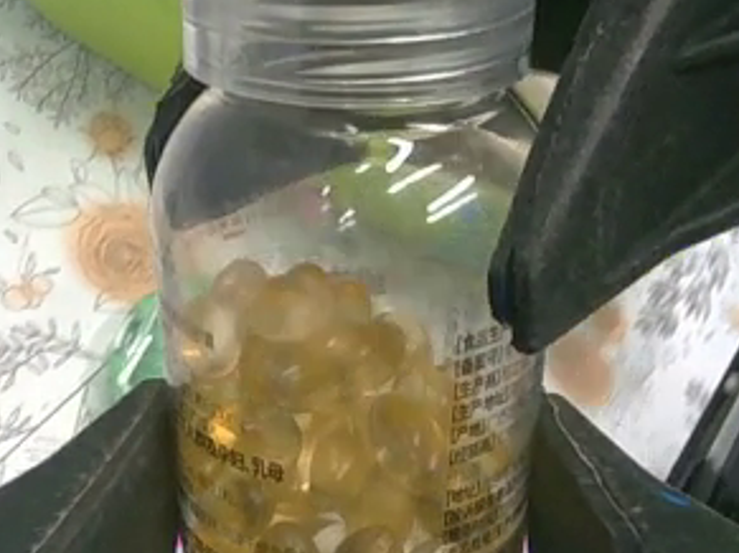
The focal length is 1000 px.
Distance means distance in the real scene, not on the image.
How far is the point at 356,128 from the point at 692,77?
4.1 cm

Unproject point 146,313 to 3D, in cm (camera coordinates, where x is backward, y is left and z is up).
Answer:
(-36.4, 8.2, -1.4)

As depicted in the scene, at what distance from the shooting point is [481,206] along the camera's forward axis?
10.3 centimetres

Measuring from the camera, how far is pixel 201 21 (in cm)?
10.2

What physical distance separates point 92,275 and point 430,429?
0.284 meters

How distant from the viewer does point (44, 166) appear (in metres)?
0.383

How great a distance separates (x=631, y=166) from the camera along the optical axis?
0.108 metres

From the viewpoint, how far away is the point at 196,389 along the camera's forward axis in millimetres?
117

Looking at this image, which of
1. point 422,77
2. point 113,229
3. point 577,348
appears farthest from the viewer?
point 577,348

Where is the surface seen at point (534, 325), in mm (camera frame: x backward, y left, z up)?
(-104, -17, -5)

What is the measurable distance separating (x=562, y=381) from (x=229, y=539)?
36.3 centimetres

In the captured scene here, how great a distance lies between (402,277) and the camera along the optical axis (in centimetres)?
10.4

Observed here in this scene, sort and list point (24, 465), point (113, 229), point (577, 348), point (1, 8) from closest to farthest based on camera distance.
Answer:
point (24, 465), point (113, 229), point (1, 8), point (577, 348)

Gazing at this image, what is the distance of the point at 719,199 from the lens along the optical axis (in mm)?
128

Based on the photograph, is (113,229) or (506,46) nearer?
(506,46)

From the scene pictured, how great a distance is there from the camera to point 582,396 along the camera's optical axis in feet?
1.534

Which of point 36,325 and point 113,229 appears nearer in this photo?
point 36,325

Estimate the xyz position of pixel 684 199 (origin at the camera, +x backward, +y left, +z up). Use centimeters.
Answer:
(-12.3, -3.9, 1.0)

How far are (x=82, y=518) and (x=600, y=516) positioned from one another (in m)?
0.050

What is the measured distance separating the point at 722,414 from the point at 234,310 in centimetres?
45.4

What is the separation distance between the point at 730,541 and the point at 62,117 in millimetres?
357

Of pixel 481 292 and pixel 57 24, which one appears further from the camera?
pixel 57 24

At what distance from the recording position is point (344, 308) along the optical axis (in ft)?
0.344
